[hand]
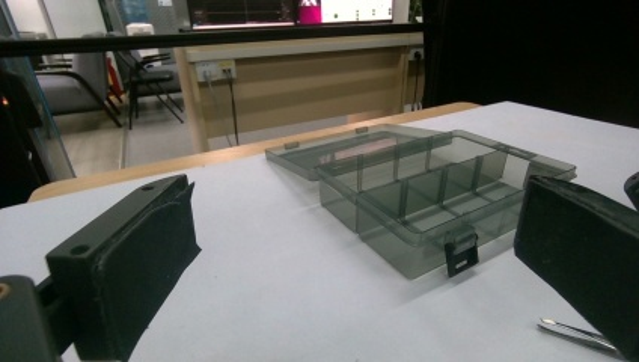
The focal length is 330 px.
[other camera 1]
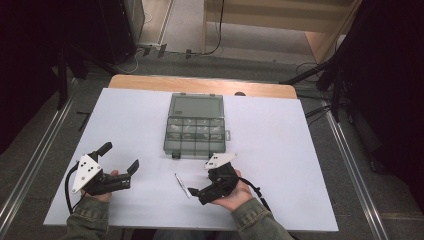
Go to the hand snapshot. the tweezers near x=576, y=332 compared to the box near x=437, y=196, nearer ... The tweezers
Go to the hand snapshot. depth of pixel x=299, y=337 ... 19 cm
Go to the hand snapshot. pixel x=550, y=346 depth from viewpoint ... 18 cm
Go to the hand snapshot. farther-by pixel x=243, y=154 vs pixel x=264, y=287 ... 29 cm
